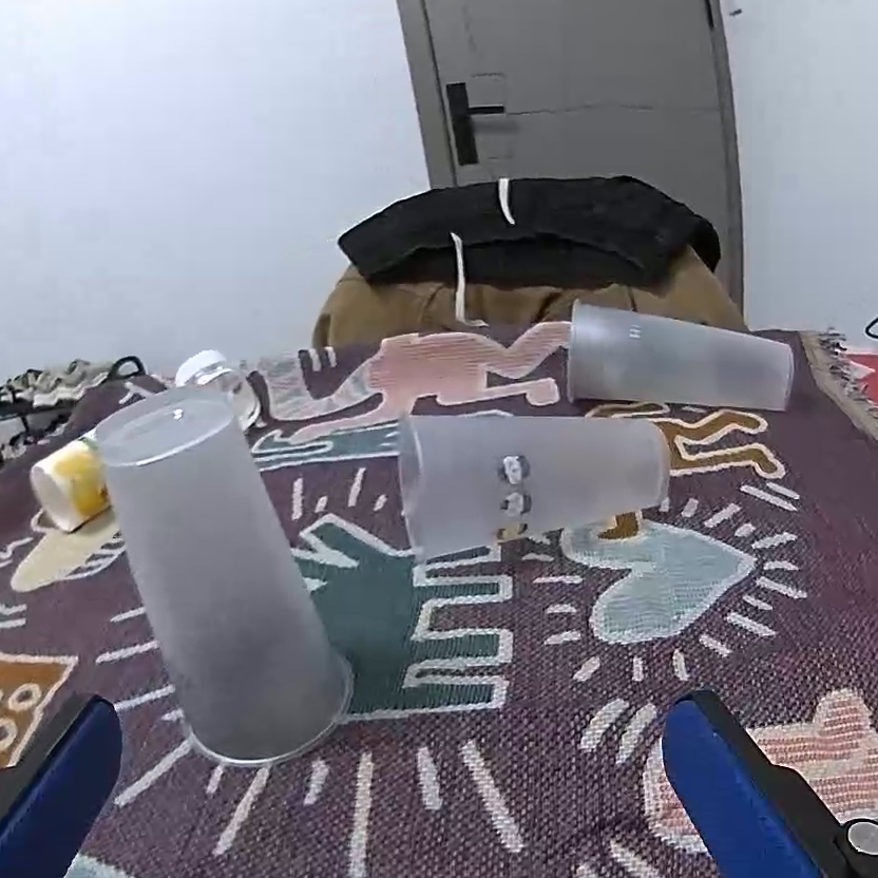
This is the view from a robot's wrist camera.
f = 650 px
Prompt: If this photo were rotated a quarter turn clockwise, which part would the patterned cloth at pixel (590, 767) end up in, top or bottom?
Response: Bottom

Prompt: Between saying the frosted plastic cup is on the photo's right and saying it is on the photo's left, which is the mistake, the second or the first?
Response: The first

